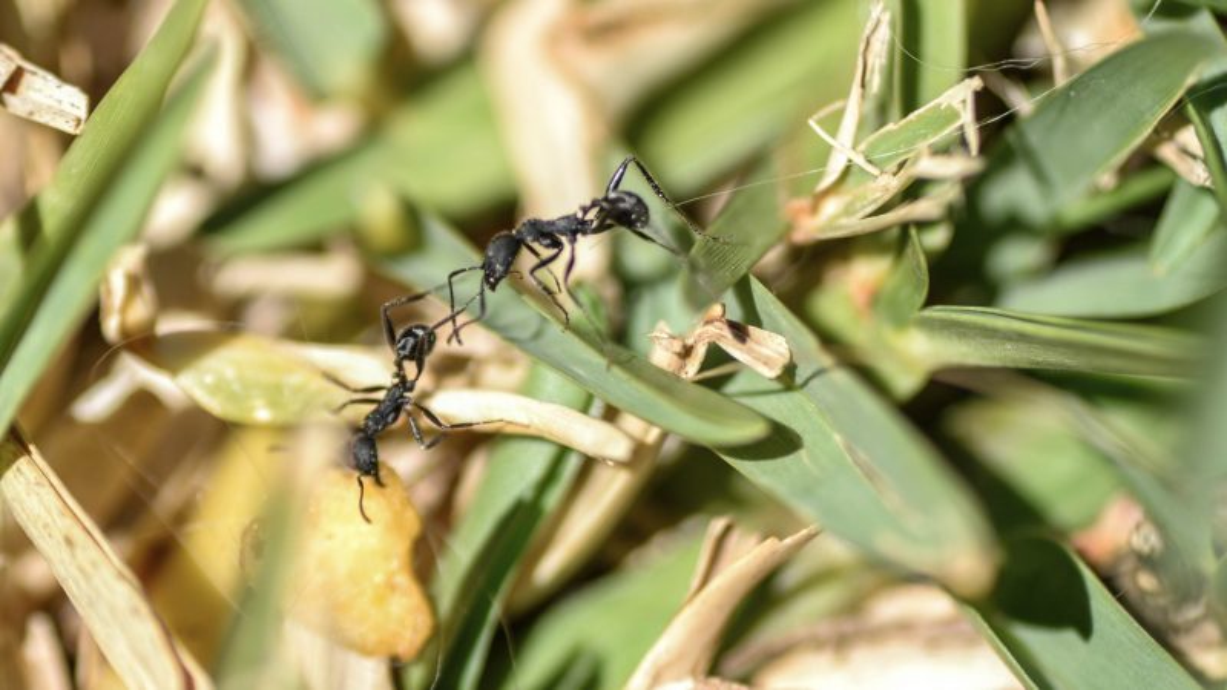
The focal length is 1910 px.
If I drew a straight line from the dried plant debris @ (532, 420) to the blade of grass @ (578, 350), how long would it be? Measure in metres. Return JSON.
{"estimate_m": 0.004}

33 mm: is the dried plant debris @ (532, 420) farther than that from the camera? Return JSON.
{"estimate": true}

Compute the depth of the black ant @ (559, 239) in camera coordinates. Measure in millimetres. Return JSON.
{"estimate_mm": 79}

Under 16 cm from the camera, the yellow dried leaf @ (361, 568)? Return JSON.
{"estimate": true}

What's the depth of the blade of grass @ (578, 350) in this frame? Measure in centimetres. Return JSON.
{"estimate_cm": 6.6}

